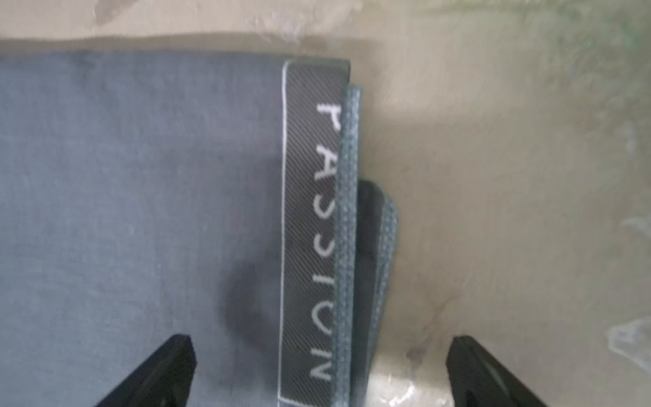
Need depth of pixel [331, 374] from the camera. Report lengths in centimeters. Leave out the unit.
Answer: 11.6
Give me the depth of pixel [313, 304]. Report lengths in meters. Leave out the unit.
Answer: 0.114
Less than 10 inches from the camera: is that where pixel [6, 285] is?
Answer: Yes.
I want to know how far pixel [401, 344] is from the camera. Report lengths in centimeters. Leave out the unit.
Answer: 12.0
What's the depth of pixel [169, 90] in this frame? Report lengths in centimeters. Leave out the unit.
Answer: 11.0
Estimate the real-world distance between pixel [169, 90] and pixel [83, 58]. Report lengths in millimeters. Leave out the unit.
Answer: 43
